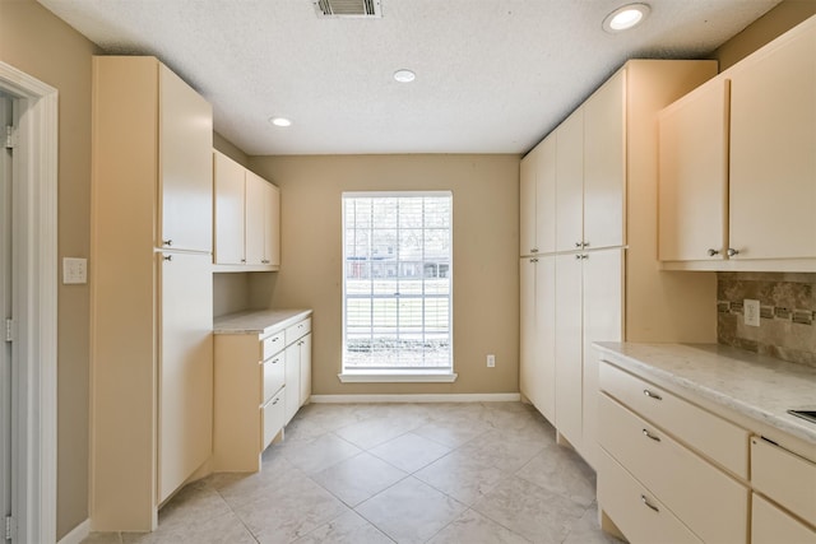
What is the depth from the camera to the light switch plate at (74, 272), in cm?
157.6
